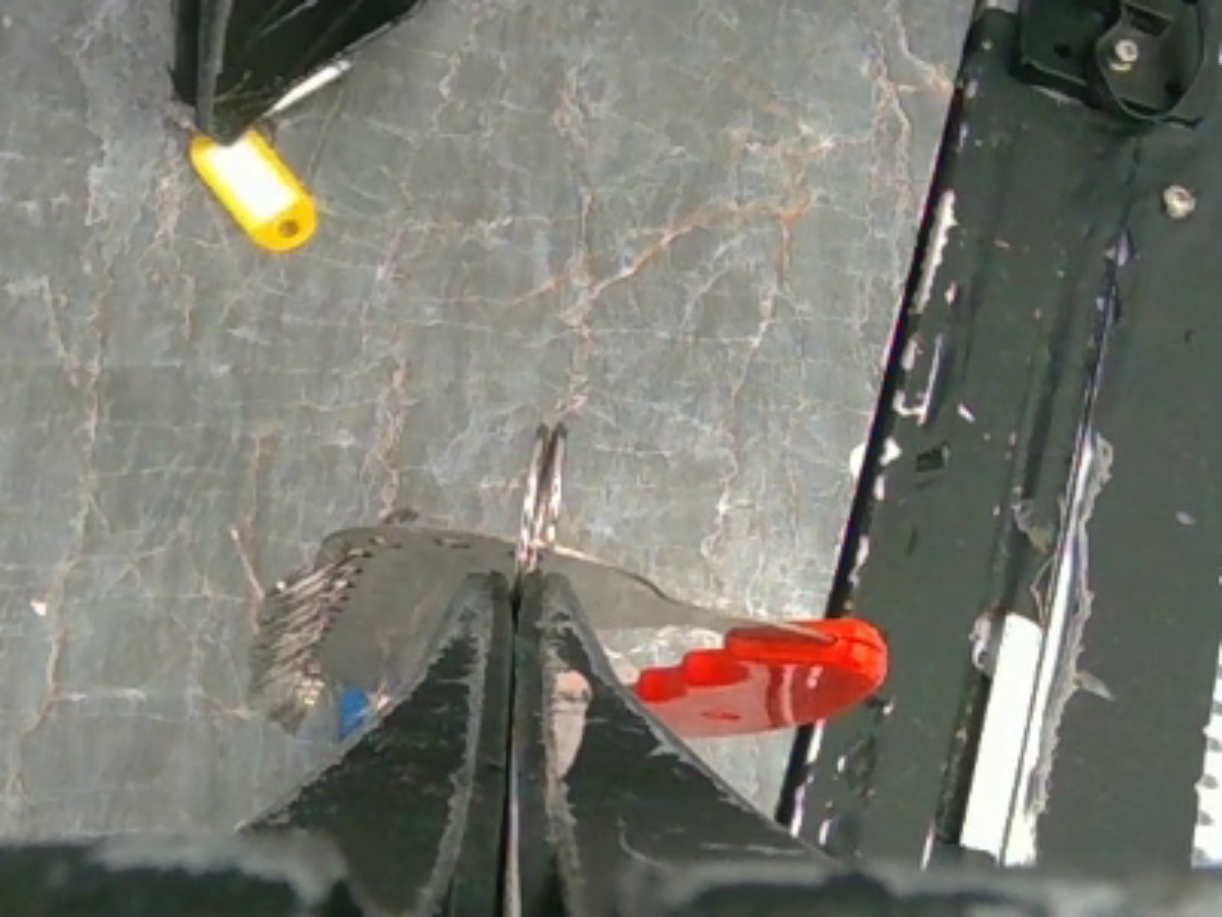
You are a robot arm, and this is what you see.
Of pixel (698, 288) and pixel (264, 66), pixel (698, 288) is lower.
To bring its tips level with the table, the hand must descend 0.224 m.
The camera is 0.371 m above the table.
